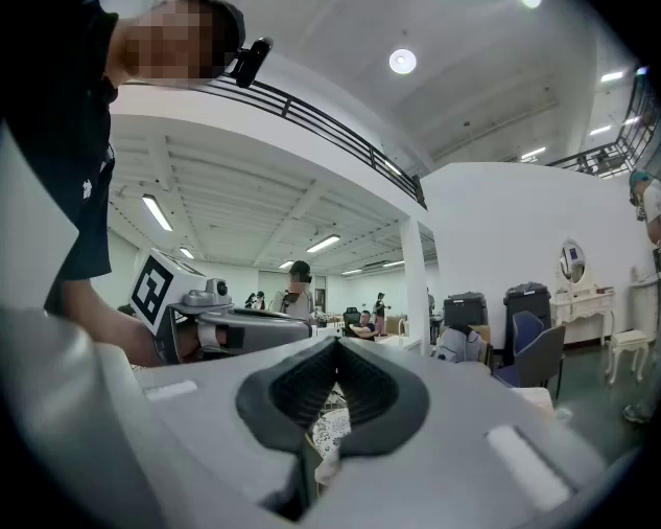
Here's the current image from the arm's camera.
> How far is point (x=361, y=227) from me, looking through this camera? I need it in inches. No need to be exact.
127 inches
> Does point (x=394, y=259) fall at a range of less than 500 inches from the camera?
Yes
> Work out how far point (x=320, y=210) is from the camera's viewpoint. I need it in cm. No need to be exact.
260 centimeters
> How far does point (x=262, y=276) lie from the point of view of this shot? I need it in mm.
5519 millimeters
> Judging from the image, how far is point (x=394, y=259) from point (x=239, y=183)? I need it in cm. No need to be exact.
493 centimeters
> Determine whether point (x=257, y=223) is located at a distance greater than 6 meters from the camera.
No
